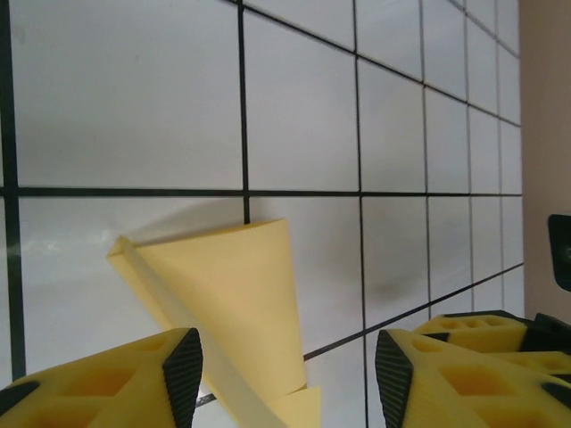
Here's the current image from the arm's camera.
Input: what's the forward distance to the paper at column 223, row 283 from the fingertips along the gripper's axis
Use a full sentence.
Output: Counting only the direction the gripper points, the paper at column 223, row 283 is ahead of the jaw tips by 7.5 cm.
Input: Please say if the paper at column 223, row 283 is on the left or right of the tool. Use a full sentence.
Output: Relative to the gripper, the paper at column 223, row 283 is on the left.
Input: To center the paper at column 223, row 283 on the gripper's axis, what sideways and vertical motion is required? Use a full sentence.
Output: The in-plane displacement from the gripper axis to the paper at column 223, row 283 amounts to 3.2 cm to the left and 3.7 cm down.
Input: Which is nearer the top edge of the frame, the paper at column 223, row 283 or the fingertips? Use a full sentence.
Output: The paper at column 223, row 283 is nearer the top of the frame than the fingertips.
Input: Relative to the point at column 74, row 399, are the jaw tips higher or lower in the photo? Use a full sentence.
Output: In the photo, the jaw tips appear higher than the point at column 74, row 399.
